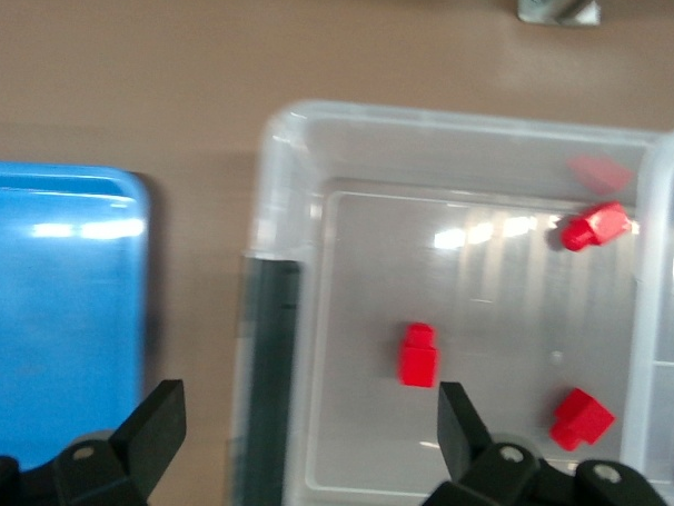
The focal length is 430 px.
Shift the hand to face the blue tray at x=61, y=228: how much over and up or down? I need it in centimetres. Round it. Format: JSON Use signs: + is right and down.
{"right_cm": -27, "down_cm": -5}
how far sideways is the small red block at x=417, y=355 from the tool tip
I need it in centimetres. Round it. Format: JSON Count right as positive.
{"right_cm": 8}
